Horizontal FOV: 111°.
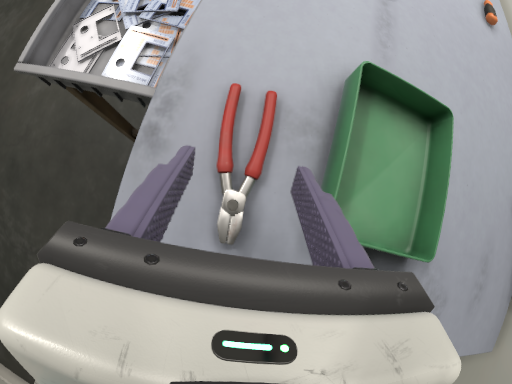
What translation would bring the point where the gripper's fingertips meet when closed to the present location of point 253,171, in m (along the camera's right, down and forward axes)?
(0.007, -0.003, 0.058)

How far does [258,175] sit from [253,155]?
21 millimetres

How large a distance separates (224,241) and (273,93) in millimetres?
167

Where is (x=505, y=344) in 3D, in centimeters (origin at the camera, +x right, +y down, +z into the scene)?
(53.2, 32.5, 31.0)

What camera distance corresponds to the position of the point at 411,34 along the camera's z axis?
327 mm

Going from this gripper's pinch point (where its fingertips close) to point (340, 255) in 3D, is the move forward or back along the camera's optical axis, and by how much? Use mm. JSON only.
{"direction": "back", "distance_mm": 99}

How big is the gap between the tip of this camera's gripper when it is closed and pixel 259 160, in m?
0.063

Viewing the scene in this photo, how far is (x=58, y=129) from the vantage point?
37.18 inches

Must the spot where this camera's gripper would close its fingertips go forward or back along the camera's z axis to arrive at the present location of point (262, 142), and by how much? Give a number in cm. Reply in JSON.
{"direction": "forward", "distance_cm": 6.2}

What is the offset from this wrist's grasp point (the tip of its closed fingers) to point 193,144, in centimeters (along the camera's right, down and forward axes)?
(-5.8, -3.3, 6.7)

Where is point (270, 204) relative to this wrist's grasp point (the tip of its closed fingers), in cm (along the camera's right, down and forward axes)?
(2.5, 3.1, 7.3)

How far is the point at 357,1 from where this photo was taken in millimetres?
318

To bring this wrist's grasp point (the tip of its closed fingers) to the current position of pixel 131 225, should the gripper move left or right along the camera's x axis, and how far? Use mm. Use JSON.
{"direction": "left", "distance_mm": 40}

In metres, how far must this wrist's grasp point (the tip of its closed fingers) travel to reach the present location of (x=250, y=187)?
0.062

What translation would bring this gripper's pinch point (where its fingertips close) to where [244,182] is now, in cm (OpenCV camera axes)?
(-0.3, 0.8, 6.0)

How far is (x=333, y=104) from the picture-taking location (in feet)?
0.977

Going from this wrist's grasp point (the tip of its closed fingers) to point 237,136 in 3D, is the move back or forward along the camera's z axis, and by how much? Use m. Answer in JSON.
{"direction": "forward", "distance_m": 0.074}

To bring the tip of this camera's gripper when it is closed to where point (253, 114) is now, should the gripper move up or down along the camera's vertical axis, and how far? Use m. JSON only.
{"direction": "up", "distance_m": 0.069}

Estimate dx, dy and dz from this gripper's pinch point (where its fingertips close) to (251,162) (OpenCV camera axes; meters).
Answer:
(0.004, -0.012, 0.060)
